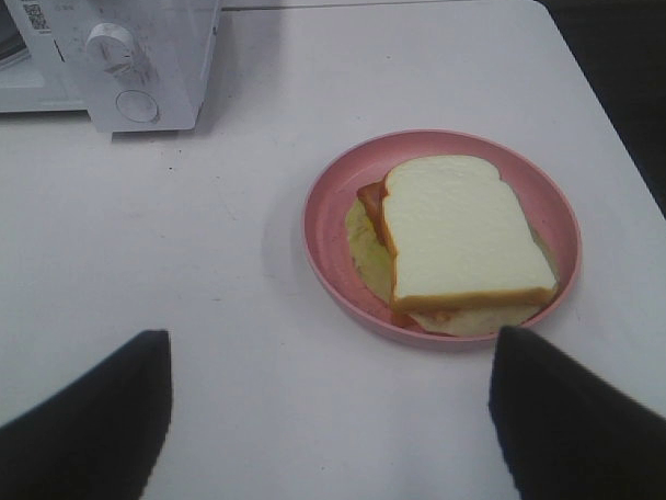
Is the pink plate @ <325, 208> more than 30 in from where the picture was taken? no
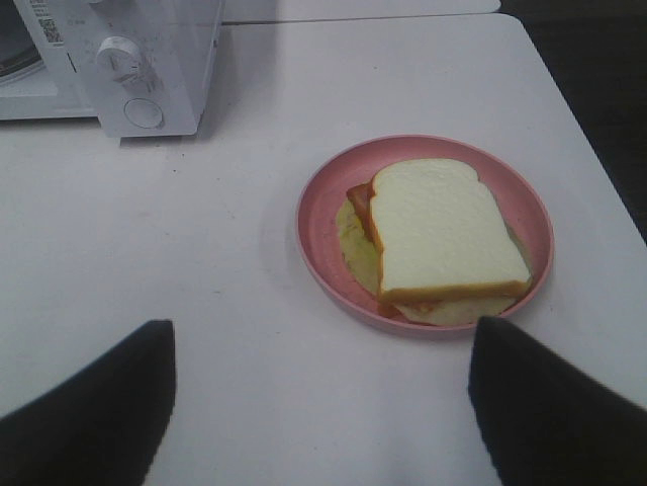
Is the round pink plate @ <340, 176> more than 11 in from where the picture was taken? yes
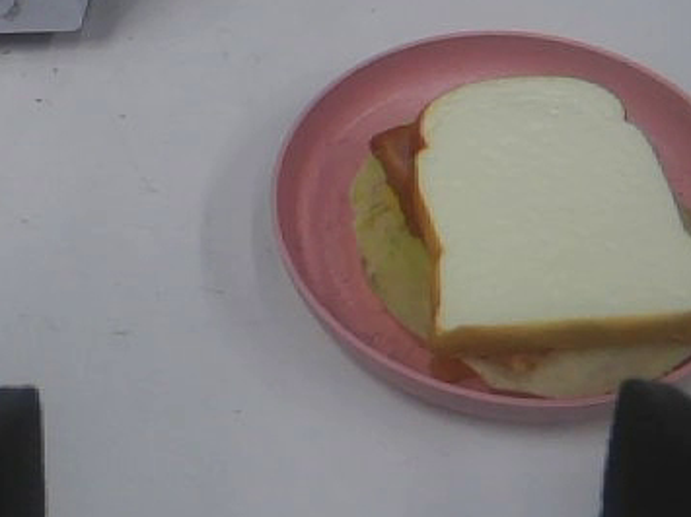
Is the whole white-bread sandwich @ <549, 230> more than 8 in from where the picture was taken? yes
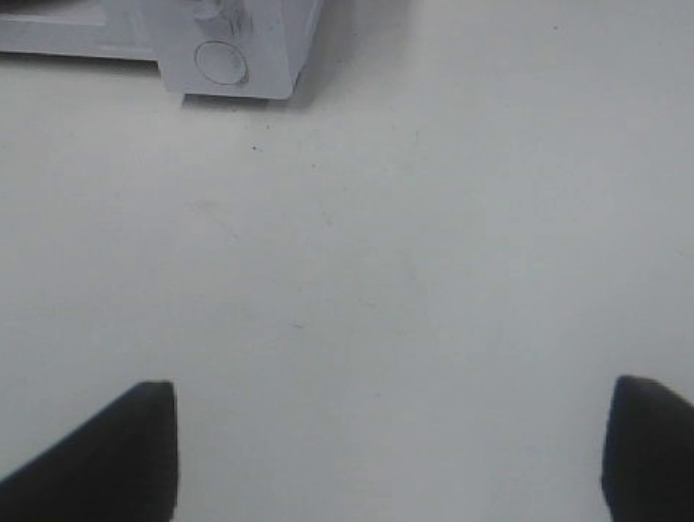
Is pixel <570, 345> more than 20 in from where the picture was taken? no
